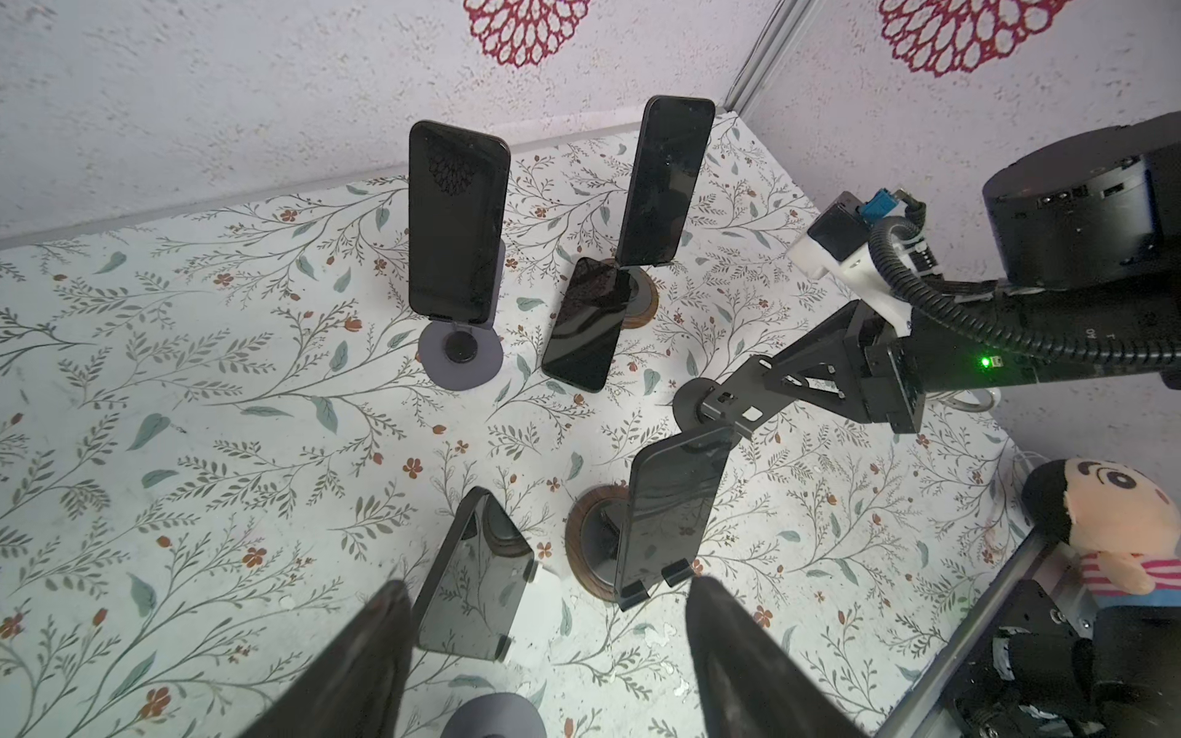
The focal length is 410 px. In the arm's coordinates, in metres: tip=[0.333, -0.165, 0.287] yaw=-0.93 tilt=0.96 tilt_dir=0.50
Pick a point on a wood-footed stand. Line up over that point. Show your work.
Wood-footed stand: pixel (596, 513)
Going straight down, the gripper lands at: (490, 598)
Offset right in the picture: about 0.100 m
Offset up in the picture: about 0.062 m
Picture right, in the arm's axes = (cos(yaw), sin(yaw)) = (cos(-0.93), sin(-0.93)) = (0.598, -0.802)
Picture up, in the arm's axes = (-sin(yaw), cos(yaw)) = (0.802, 0.598)
Move = offset right * picture right + offset up * picture up = 0.100 * (0.598, -0.802) + 0.062 * (0.802, 0.598) = (0.110, -0.043) m
Target = tip + move = (0.333, -0.165) + (0.110, -0.043) = (0.443, -0.208) m
Distance to move = sqrt(0.110^2 + (-0.043)^2) = 0.118 m
Lined up already (within 0.02 m)? 0.118 >= 0.02, so no
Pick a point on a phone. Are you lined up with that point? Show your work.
Phone: pixel (678, 119)
Going straight down, the gripper lands at: (490, 598)
Offset right in the picture: about 0.135 m
Offset up in the picture: about 0.348 m
Picture right, in the arm's axes = (cos(yaw), sin(yaw)) = (cos(-0.93), sin(-0.93)) = (0.598, -0.802)
Picture up, in the arm's axes = (-sin(yaw), cos(yaw)) = (0.802, 0.598)
Move = offset right * picture right + offset up * picture up = 0.135 * (0.598, -0.802) + 0.348 * (0.802, 0.598) = (0.360, 0.100) m
Target = tip + move = (0.333, -0.165) + (0.360, 0.100) = (0.693, -0.065) m
Distance to move = sqrt(0.360^2 + 0.100^2) = 0.374 m
Lined up (within 0.02 m)? 0.374 >= 0.02, so no
